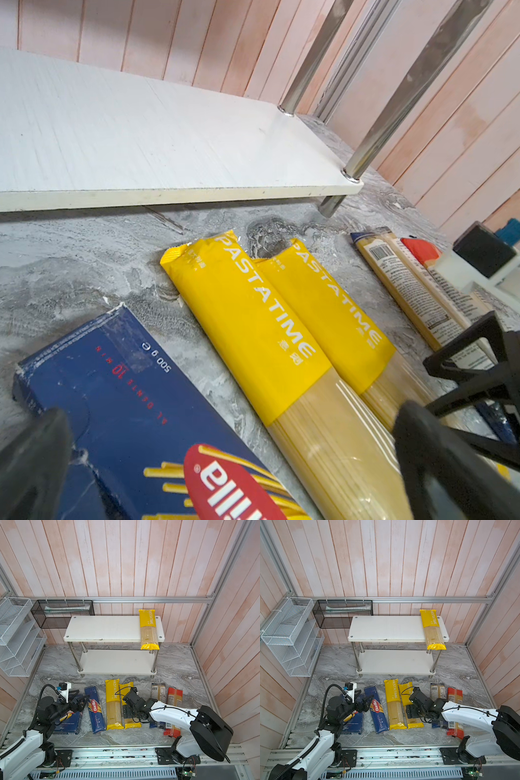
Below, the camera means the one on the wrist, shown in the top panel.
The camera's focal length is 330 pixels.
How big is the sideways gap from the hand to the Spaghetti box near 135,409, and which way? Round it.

0.05m left.

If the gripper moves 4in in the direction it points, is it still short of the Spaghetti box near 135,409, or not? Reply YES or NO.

NO.

